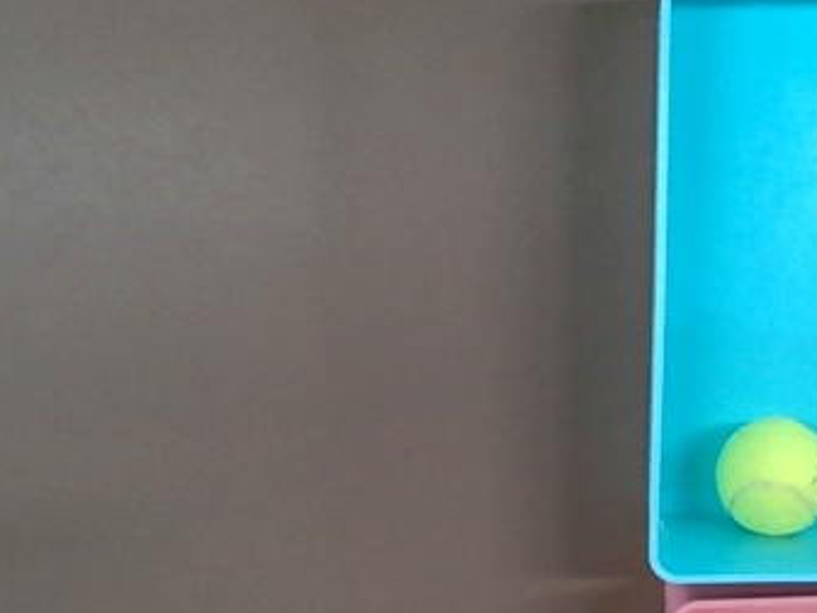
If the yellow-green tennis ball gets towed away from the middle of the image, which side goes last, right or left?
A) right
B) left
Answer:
B) left
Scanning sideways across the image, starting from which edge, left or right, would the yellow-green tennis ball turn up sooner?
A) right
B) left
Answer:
A) right
